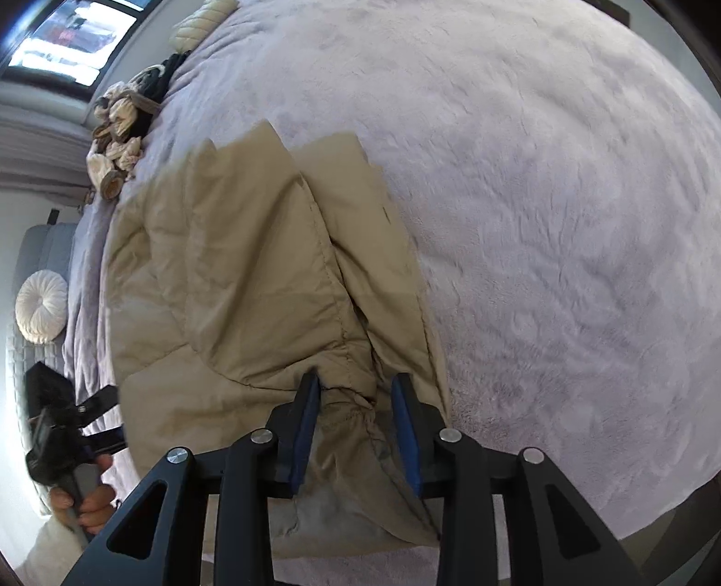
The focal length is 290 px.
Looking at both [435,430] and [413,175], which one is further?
[413,175]

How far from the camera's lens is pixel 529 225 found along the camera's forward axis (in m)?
0.140

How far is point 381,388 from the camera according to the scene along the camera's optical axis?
0.133m

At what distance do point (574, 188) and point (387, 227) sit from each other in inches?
4.67

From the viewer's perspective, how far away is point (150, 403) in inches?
5.75

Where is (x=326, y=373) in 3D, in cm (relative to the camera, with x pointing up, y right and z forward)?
(-3.7, -1.6, 12.8)

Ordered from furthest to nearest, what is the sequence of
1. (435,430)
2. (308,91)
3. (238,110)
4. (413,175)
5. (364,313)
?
1. (238,110)
2. (308,91)
3. (413,175)
4. (364,313)
5. (435,430)

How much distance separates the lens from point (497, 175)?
152mm

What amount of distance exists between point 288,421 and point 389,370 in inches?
2.20

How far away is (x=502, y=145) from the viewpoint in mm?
151

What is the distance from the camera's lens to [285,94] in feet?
0.890

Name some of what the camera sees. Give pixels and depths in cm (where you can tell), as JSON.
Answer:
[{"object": "bed", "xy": [546, 226], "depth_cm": 13.5}, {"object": "round white cushion", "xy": [39, 305]}]

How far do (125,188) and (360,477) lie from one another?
97.4cm

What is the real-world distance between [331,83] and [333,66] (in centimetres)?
3.2

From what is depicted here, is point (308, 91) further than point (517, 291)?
Yes

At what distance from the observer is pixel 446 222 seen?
0.167m

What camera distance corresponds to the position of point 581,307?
12.0cm

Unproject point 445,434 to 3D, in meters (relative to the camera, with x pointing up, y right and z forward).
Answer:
(-0.042, 0.026, 0.076)
